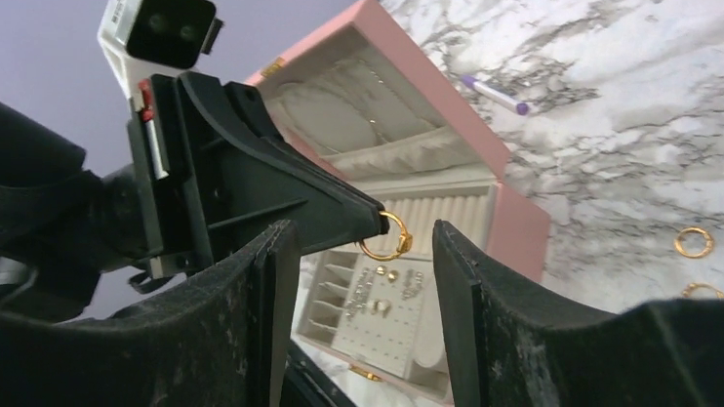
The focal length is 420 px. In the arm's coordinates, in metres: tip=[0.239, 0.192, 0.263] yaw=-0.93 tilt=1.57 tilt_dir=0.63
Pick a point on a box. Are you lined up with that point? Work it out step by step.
Box: at (367, 108)
Going straight down, the gripper lands at: (645, 368)
Gap right in the image ≈ -0.089 m
Gap up in the image ≈ 0.200 m
Image right, in the arm's axes = (cos(yaw), sin(yaw)) = (cos(-0.93), sin(-0.93)) = (0.598, -0.802)
Image up, in the arm's axes = (-sin(yaw), cos(yaw)) = (0.802, 0.598)
Move = gap right · image right + gap up · image up = -0.089 · (0.598, -0.802) + 0.200 · (0.802, 0.598) = (0.107, 0.191) m
New position = tip + move = (0.239, 0.192) + (0.107, 0.191) = (0.346, 0.383) m
Length of the move = √(0.107² + 0.191²) = 0.219 m
Lined up (within 0.02 m)? 0.219 ≥ 0.02, so no
